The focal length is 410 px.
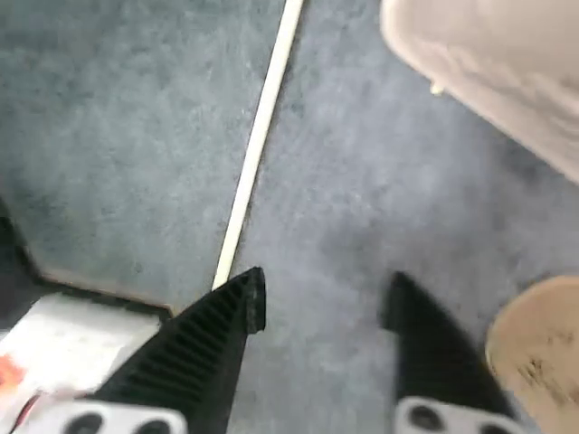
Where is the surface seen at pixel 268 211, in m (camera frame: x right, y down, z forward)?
(-0.013, -0.003, 0.178)

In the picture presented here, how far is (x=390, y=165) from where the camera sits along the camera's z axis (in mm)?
169

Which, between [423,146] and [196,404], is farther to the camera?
[423,146]

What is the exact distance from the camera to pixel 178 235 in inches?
7.23

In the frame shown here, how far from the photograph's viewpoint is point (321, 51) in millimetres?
154

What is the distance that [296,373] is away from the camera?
0.21 metres

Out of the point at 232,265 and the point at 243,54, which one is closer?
the point at 243,54

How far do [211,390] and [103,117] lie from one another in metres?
0.13

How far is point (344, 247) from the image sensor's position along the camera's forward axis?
184 mm

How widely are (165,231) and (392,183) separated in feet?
0.33

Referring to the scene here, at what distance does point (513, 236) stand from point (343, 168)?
8.2 centimetres

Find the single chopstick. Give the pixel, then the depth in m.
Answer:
[258, 146], 0.168 m

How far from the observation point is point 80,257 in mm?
190

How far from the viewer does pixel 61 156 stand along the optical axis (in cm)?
17.3

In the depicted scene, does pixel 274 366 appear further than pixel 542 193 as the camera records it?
Yes

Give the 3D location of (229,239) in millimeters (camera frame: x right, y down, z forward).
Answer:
(-31, 10, 184)

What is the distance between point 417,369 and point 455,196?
0.10 metres

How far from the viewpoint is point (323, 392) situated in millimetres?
219
